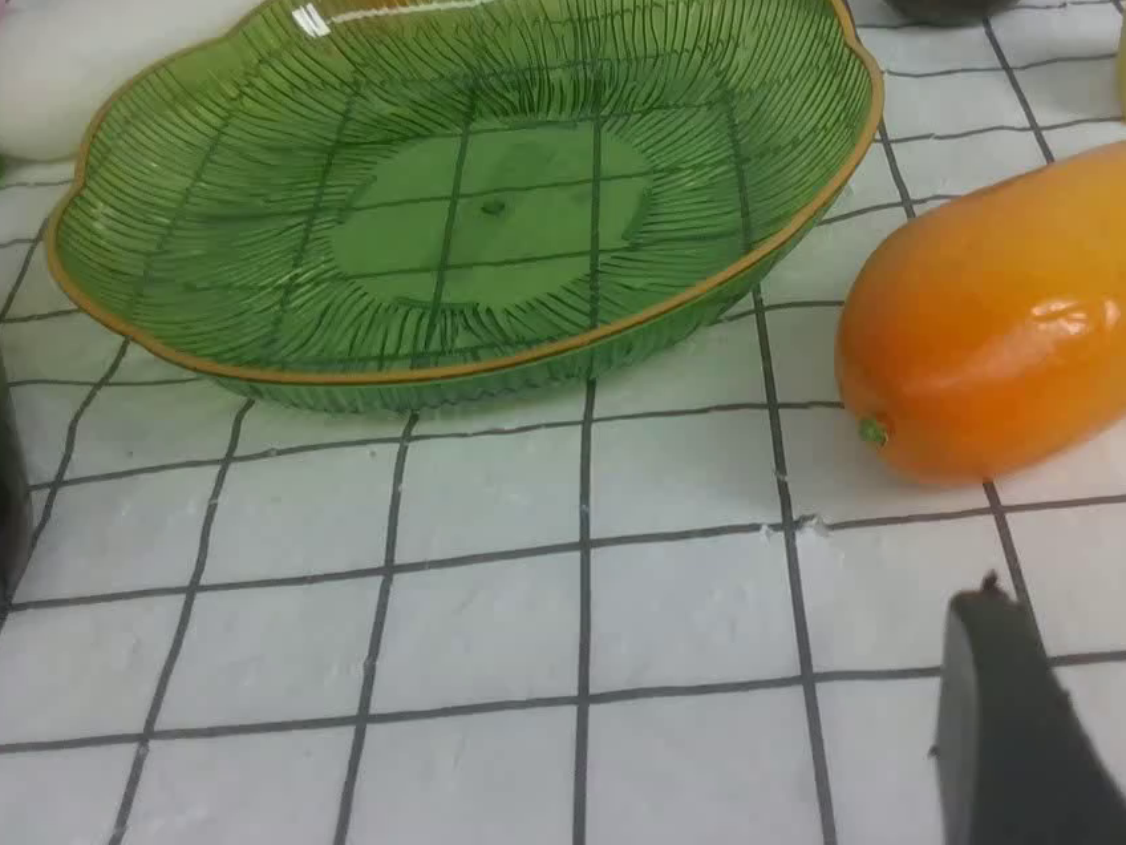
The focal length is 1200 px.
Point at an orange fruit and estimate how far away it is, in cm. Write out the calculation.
Position in the image: (1040, 306)
Edge pixels: (982, 189), (1107, 428)
Size in the image = sqrt((1107 - 982)**2 + (428 - 189)**2) = 270 px
Actual size ~ 5.9 cm
Distance = focal length * actual size / size in the image = 1200 * 5.9 / 270 = 26.2 cm
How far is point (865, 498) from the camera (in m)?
0.28
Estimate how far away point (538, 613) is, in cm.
27.2
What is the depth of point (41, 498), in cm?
32.2
